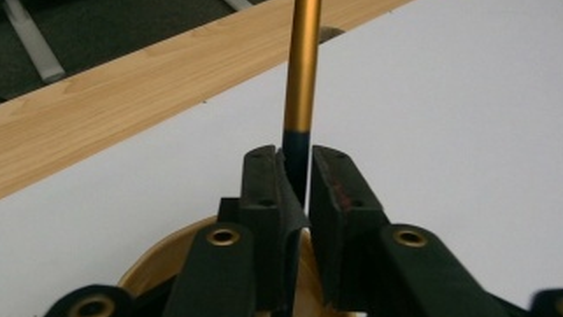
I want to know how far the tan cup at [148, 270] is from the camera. 103 millimetres
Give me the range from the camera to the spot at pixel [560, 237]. 236 millimetres
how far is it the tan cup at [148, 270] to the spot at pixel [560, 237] 243 millimetres
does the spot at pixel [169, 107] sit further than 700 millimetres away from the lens no
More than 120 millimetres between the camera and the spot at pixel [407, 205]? yes
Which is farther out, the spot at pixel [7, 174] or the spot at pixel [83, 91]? the spot at pixel [83, 91]
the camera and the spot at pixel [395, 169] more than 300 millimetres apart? no
